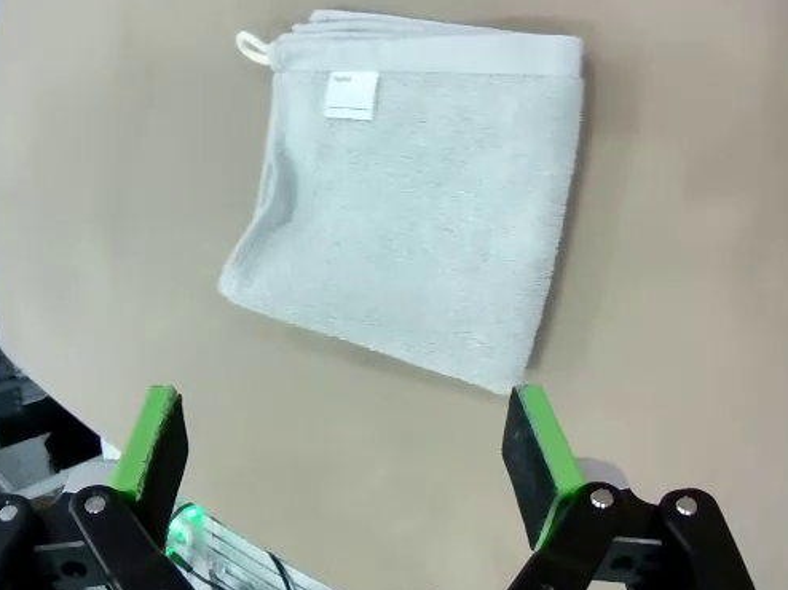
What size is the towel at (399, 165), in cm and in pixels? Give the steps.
True span ≈ 18.1 cm
Edges: (378, 351), (416, 20)
Span in the image = √((416 - 378)² + (351 - 20)²) = 333 px
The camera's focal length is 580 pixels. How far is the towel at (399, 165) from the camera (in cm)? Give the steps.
Depth = focal length · true span / span in the image = 580 · 18.1 / 333 = 31.5 cm
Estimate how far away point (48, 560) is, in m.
0.08
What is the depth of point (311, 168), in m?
0.34
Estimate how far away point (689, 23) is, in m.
0.22
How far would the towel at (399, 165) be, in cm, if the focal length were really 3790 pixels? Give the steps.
Depth = focal length · true span / span in the image = 3790 · 18.1 / 333 = 206.0 cm
